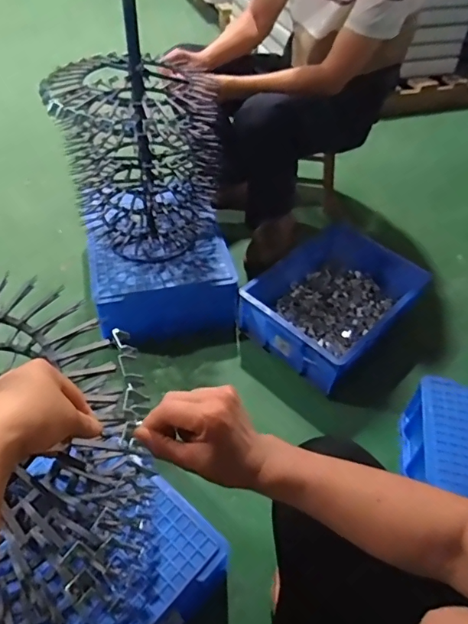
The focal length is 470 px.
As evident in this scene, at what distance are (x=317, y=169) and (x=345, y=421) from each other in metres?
0.853

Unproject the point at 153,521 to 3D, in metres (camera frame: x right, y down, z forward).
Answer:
(-0.126, 0.327, 0.736)

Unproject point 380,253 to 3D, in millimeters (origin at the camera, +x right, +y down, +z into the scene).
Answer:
(370, -148, 1189)

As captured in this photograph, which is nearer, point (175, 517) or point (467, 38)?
point (175, 517)

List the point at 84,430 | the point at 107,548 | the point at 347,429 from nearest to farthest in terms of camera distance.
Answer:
the point at 84,430
the point at 107,548
the point at 347,429

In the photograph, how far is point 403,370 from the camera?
1258 millimetres

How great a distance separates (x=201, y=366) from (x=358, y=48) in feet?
2.604

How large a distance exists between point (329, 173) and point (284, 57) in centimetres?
36.9

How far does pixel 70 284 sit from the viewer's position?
127.6cm

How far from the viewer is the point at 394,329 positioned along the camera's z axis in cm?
124.5

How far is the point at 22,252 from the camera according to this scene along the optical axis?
165.1cm

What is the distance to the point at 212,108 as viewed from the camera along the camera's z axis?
96.2cm

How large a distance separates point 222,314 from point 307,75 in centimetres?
58.2

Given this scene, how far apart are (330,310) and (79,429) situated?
901 mm

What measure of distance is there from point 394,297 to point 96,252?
758 mm

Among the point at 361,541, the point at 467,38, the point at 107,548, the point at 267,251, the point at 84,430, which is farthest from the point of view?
the point at 467,38

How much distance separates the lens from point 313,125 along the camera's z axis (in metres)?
1.313

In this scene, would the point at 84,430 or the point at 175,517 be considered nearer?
the point at 84,430

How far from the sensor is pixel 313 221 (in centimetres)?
156.5

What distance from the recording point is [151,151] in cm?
95.1

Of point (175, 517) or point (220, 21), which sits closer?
point (175, 517)

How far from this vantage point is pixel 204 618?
30.65 inches

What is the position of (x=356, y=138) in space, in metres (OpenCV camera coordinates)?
(0.352, -0.499, 1.349)
